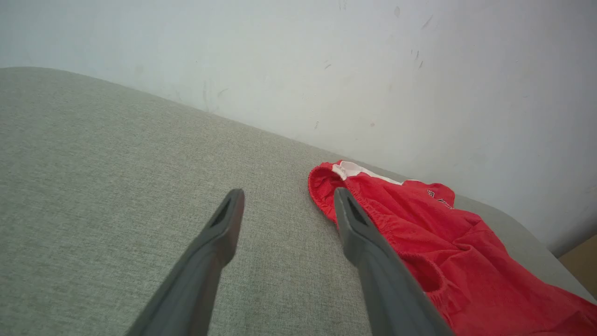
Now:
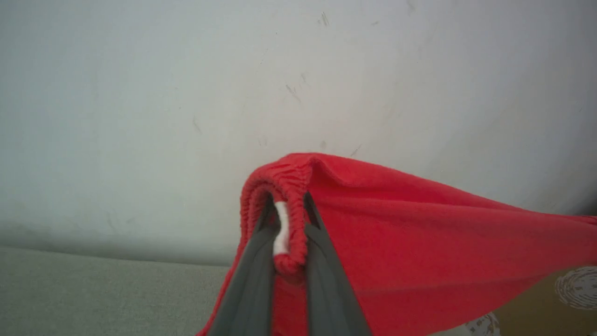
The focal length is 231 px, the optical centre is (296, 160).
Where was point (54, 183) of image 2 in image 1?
[160, 63]
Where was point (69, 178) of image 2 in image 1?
[171, 58]
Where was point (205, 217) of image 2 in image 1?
[275, 105]
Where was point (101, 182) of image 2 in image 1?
[195, 63]
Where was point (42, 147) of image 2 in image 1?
[155, 28]
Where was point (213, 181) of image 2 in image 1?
[284, 62]
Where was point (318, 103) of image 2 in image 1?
out of view
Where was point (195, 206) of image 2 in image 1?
[267, 91]
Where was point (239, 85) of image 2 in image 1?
out of view
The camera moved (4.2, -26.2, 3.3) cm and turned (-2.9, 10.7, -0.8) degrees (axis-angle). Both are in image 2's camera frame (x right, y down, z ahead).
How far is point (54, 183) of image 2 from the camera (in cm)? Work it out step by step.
Same point in image 1: (160, 63)
Lens distortion: too large to triangulate
Estimated depth ≈ 36.3 cm
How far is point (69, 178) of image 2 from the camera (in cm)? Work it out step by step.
Same point in image 1: (171, 58)
Lens distortion: too large to triangulate
Estimated depth ≈ 36.5 cm
